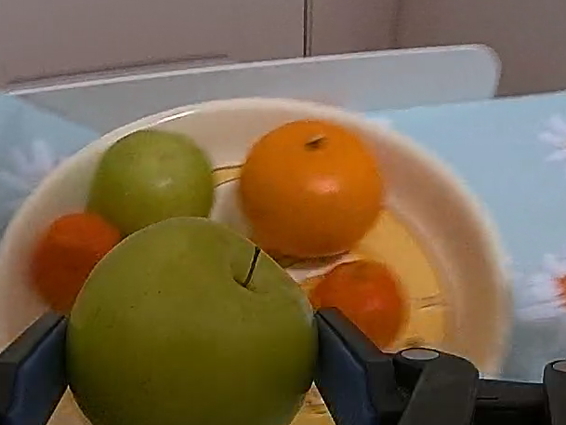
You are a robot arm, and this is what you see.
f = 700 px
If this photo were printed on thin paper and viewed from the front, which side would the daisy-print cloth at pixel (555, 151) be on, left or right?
right
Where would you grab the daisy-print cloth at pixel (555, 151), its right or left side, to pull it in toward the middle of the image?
left
